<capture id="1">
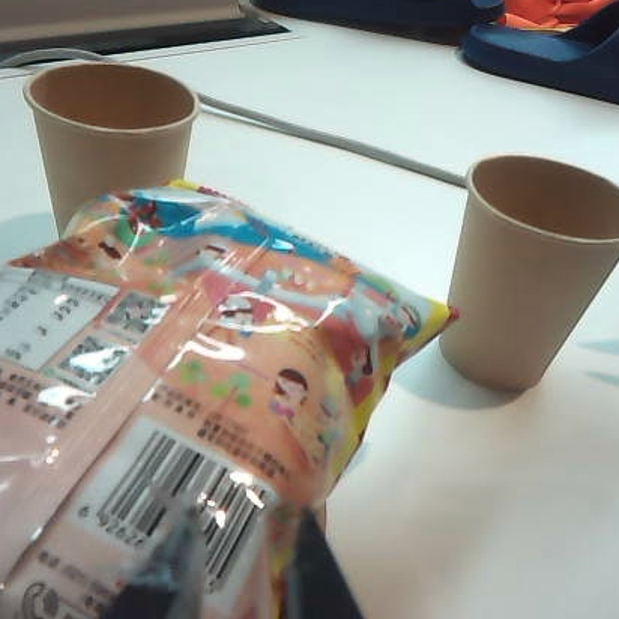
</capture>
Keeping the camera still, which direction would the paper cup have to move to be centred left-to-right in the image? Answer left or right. left
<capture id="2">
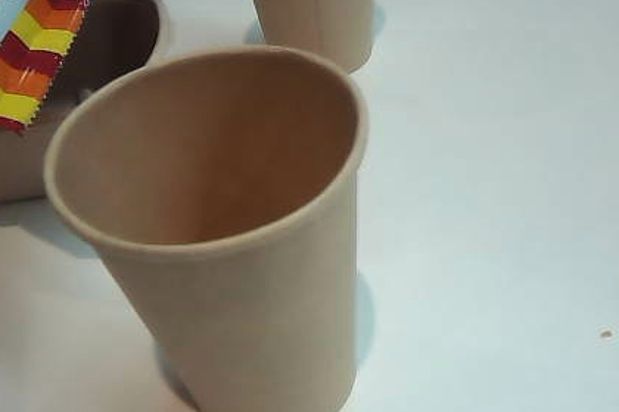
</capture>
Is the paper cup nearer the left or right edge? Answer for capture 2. left
